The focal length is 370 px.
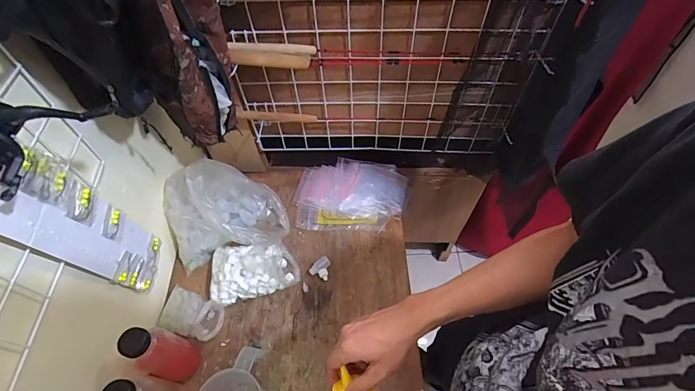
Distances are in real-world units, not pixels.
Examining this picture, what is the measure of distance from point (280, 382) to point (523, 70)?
727mm

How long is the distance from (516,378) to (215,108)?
1.895ft

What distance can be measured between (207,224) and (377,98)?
0.44m

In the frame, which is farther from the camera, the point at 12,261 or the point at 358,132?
the point at 358,132

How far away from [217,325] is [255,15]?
57.8 cm

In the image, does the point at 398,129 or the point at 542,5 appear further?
the point at 398,129

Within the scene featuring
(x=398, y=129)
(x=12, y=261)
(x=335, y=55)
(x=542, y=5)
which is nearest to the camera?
(x=12, y=261)

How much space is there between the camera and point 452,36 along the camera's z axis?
0.66 metres

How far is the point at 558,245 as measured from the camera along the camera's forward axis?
0.44 m

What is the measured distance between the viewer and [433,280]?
1574 mm

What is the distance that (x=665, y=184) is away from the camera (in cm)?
24.1

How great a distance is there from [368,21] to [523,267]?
0.48 meters

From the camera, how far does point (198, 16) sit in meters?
0.53

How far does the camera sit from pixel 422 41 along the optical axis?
67.1 centimetres

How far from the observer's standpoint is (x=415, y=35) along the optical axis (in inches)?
26.24

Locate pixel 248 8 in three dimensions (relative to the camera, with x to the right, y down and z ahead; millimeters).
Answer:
(-172, -326, 635)

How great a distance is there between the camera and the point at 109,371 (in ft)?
1.73

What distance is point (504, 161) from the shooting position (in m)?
0.94

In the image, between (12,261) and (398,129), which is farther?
(398,129)

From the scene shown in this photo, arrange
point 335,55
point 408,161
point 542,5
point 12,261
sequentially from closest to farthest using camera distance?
point 12,261 → point 542,5 → point 335,55 → point 408,161

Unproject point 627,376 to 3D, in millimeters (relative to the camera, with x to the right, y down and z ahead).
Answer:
(186, 120, 243)

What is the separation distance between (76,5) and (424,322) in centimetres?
49.3

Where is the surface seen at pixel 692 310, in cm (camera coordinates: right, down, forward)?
(20.5, 6.8, 21.7)
